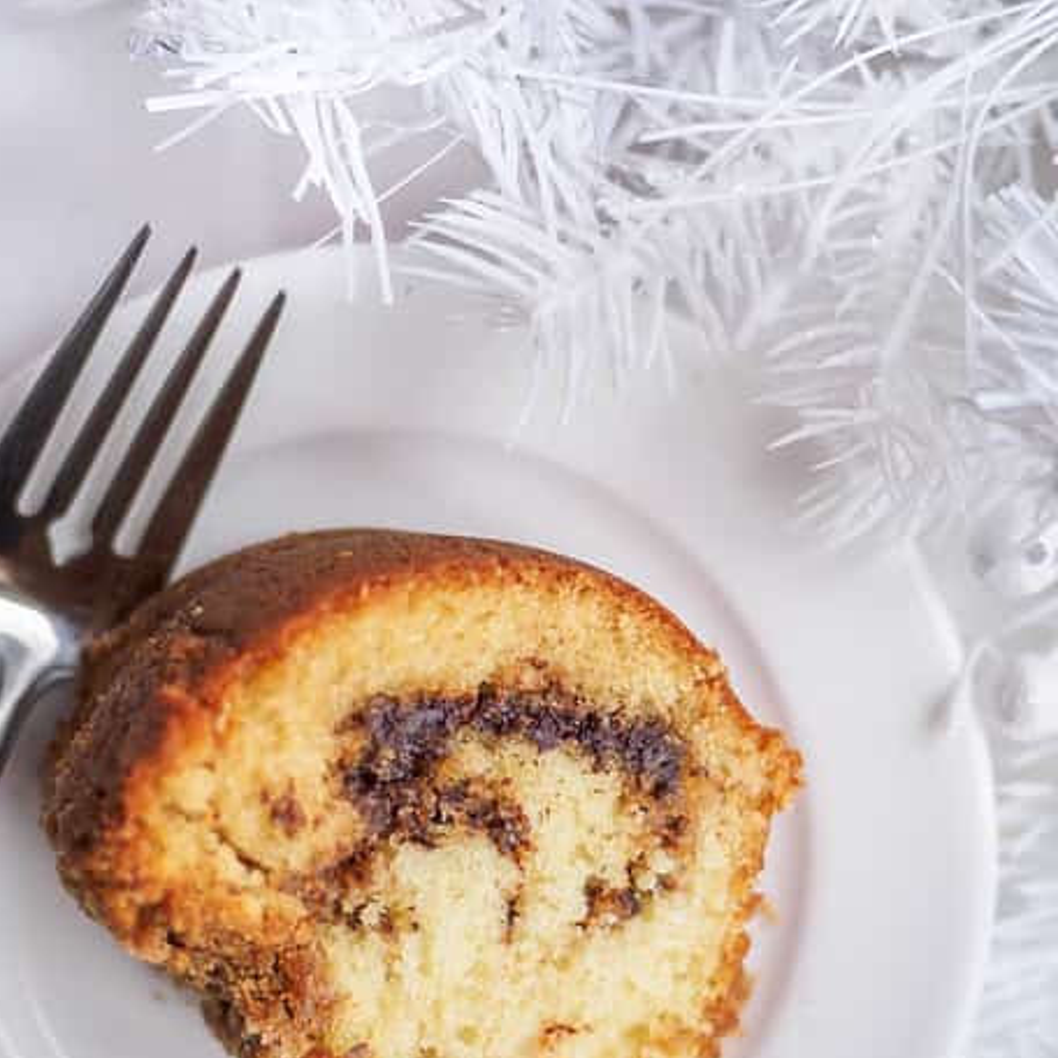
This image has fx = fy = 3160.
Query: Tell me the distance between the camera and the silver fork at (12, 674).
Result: 18.0 inches
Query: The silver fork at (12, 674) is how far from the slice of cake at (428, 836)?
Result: 2.7 inches
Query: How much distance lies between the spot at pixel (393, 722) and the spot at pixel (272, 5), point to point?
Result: 3.8 inches
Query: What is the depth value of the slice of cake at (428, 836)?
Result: 16.8 inches
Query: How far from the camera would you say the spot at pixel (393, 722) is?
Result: 16.8 inches
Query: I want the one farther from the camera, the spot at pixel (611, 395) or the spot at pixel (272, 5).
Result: The spot at pixel (611, 395)
